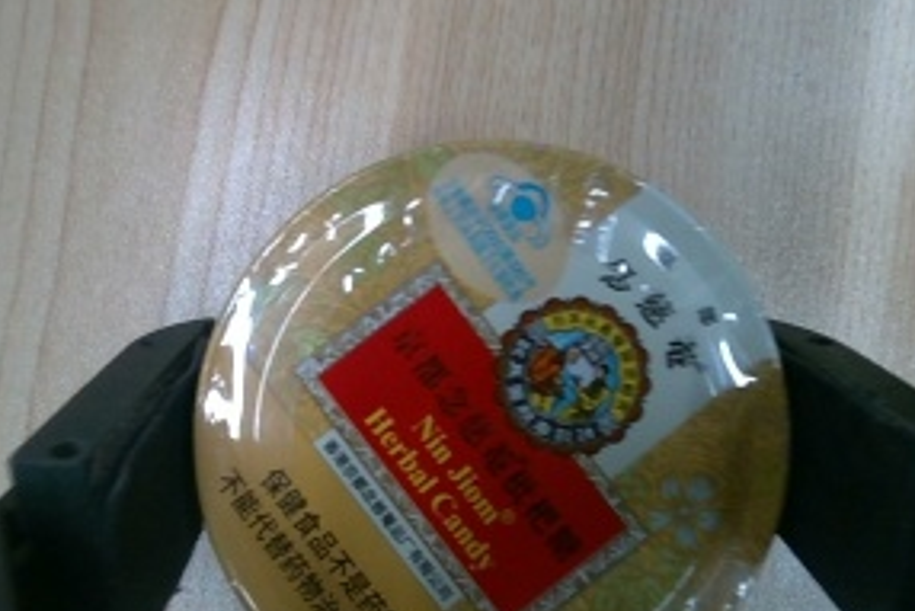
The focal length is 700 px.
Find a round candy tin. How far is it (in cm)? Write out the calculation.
Location: (491, 407)
Edges: (199, 420), (785, 420)
Size in pixels = 785 − 199 = 586 px
Physical size ≈ 6.3 cm
Distance = focal length × physical size / size in pixels = 700 × 6.3 / 586 = 7.5 cm
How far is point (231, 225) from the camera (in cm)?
10.5
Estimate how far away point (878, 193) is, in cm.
10.6
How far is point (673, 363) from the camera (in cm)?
7.4
